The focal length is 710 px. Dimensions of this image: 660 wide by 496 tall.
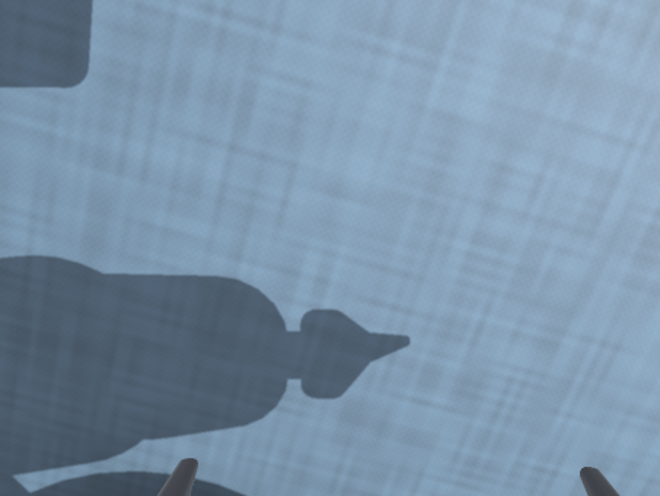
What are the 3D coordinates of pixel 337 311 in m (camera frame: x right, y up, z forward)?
(0.002, -0.021, 0.233)

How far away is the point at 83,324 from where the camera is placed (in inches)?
9.37

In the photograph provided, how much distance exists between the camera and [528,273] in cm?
22.6

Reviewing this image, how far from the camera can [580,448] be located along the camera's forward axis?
247mm

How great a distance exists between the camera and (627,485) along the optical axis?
25.1 centimetres

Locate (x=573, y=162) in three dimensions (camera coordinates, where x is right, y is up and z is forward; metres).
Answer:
(0.073, 0.026, 0.213)

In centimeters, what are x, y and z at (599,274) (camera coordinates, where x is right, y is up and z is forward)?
(8.6, -0.9, 22.5)

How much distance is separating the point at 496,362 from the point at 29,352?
160mm

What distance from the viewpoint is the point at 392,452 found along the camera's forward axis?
25.0 centimetres

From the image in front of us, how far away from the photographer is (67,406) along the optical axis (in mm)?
249

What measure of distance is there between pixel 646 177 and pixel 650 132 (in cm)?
1.4

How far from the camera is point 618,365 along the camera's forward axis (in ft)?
0.772

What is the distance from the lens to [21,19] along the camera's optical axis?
0.206m

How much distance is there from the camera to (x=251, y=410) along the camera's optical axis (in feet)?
0.810

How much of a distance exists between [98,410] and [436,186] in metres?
0.142
